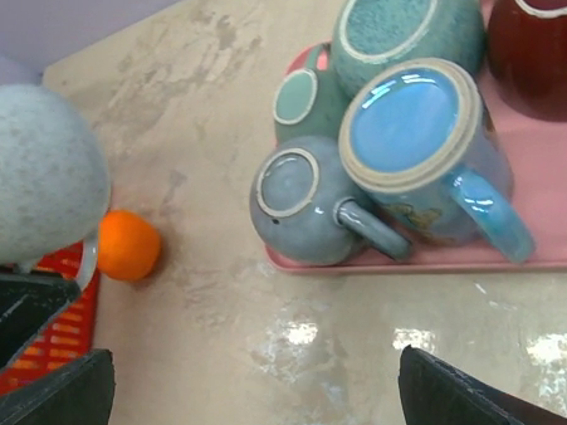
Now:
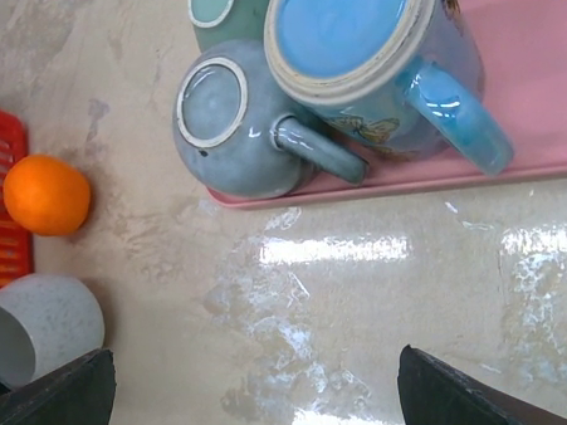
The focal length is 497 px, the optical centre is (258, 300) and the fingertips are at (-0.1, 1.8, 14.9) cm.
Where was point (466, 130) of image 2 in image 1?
[497, 223]
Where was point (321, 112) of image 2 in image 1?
[379, 198]
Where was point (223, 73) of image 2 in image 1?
[299, 160]
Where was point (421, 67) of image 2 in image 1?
[463, 171]
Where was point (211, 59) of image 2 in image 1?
[291, 149]
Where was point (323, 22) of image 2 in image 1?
[389, 130]
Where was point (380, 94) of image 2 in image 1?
[429, 189]
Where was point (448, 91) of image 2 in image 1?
[483, 192]
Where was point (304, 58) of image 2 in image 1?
[371, 155]
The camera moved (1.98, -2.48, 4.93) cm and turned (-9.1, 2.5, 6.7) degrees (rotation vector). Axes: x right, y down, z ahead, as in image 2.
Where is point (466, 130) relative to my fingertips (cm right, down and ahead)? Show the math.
Same point in image 1: (497, 223)
Lens distortion: small
Without the rotation = (497, 223) rotated by (9.1, -2.5, -6.7) degrees = (465, 115)
Parallax in y = 115 - 130 = -15 px
Pixels from centre = 115 - 300 = -185 px
Depth = (focal length · move down - pixels from centre · move ahead) / parallax = (497 · (-2.48) - (-185) · 4.93) / (-15) = (-1232.56 - (-912.05)) / (-15) = -320.51 / (-15) = 21.4 cm
Right of the camera = (x - centre x) · depth / focal length = (466 - 258) · 21.4 / 497 = 9.0 cm
Down from the camera = (y - centre y) · depth / focal length = (130 - 300) · 21.4 / 497 = -7.3 cm
Offset = (right, down, depth) - fingertips = (9.0, -7.3, 21.4) - (-0.1, 1.8, 14.9) = (9.1, -9.1, 6.5) cm
Is that point where the fingertips would close? no
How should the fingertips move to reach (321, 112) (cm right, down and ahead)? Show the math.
Same point in image 1: (379, 198)
Lens distortion: small
Without the rotation = (379, 198) rotated by (9.1, -2.5, -6.7) degrees = (344, 101)
Parallax in x = 344 - 321 = 23 px
Pixels from centre = 344 - 258 = 86 px
Depth = (focal length · move right - pixels from centre · move ahead) / parallax = (497 · 1.98 - 86 · 4.93) / 23 = (984.06 - 423.98) / 23 = 560.08 / 23 = 24.4 cm
Right of the camera = (x - centre x) · depth / focal length = (321 - 258) · 24.4 / 497 = 3.1 cm
Down from the camera = (y - centre y) · depth / focal length = (112 - 300) · 24.4 / 497 = -9.2 cm
Offset = (right, down, depth) - fingertips = (3.1, -9.2, 24.4) - (-0.1, 1.8, 14.9) = (3.2, -11.0, 9.5) cm
Is that point where the fingertips would close? no
